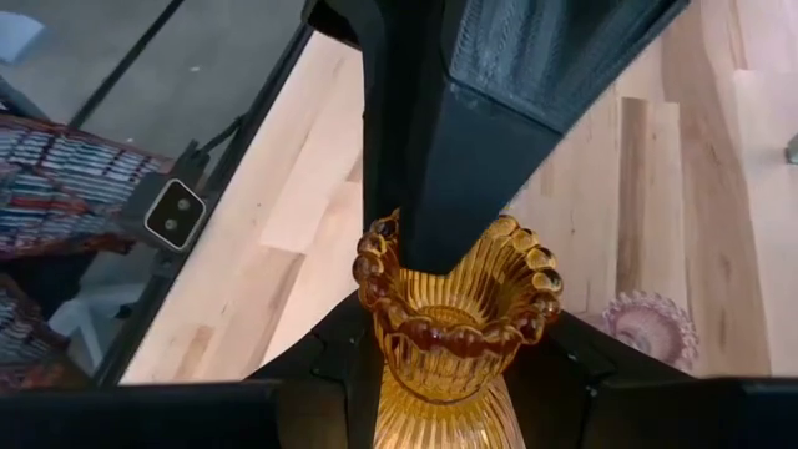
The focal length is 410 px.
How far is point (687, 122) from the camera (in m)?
0.332
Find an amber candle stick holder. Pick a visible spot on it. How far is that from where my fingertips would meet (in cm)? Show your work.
Where the fingertips would meet: pixel (445, 297), depth ≈ 10.9 cm
Amber candle stick holder: pixel (508, 292), depth ≈ 8.7 cm
Ahead = object depth − fingertip depth = 8.7 − 10.9 = -2.2 cm
Right of the fingertips ≈ 1.1 cm
Down from the fingertips ≈ -0.5 cm
Straight-line distance = √(ahead² + right² + down²) = √((-2.2)² + 1.1² + (-0.5)²) = 2.5 cm
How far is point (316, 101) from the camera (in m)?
0.397
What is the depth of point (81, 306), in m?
0.996
